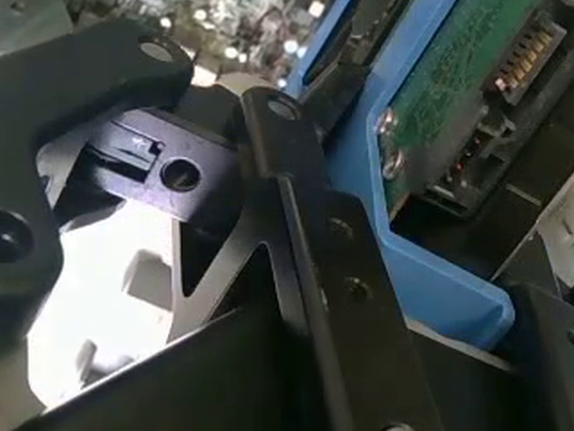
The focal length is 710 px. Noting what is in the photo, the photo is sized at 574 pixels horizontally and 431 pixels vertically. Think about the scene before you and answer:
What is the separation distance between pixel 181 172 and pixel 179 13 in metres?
0.340

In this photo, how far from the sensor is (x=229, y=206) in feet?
0.375

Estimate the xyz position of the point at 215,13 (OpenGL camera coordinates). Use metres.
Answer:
(-0.043, 0.123, -0.429)

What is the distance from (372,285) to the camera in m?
0.086

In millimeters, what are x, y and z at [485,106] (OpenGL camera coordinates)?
(33, 18, -115)

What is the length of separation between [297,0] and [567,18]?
1.074 feet

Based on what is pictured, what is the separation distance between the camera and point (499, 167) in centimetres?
11.6

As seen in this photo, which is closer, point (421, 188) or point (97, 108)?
point (97, 108)

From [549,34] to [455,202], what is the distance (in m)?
0.032

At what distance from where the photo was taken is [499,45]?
0.112 m

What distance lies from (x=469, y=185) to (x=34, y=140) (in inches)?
2.71

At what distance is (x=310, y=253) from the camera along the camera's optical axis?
8.6 centimetres

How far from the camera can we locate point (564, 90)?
0.110 meters

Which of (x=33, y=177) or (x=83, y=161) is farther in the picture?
(x=83, y=161)

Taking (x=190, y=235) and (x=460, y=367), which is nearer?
(x=460, y=367)

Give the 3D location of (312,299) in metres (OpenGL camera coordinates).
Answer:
(0.003, -0.009, -0.080)

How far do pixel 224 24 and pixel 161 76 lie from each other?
341mm

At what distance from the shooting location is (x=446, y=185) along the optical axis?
0.391 feet

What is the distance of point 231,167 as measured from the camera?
11.3 cm

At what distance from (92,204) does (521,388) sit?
0.217 feet

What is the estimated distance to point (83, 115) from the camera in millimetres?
93
